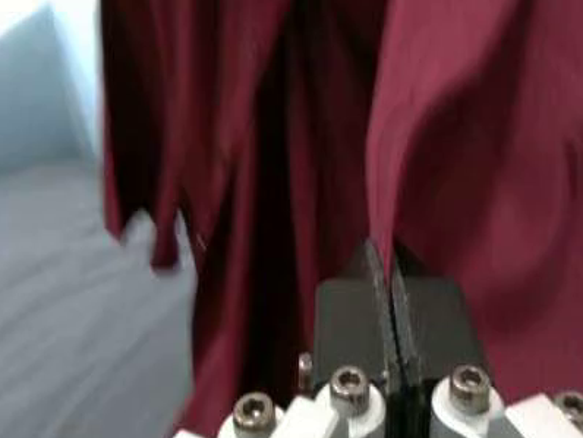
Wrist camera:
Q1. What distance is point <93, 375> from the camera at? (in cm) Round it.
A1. roughly 65 cm

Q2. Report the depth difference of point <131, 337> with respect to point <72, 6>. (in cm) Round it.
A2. roughly -48 cm

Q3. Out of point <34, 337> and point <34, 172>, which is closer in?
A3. point <34, 337>

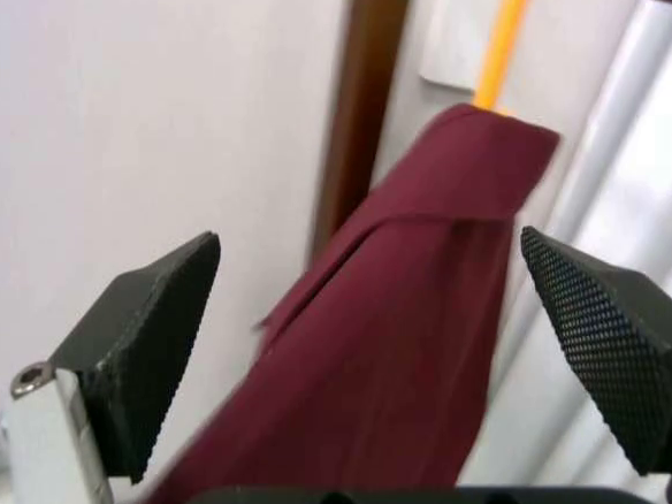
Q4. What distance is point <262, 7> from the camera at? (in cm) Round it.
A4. roughly 37 cm

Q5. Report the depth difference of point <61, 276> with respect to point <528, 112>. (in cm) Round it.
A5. roughly -18 cm

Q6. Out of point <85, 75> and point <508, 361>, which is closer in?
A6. point <85, 75>

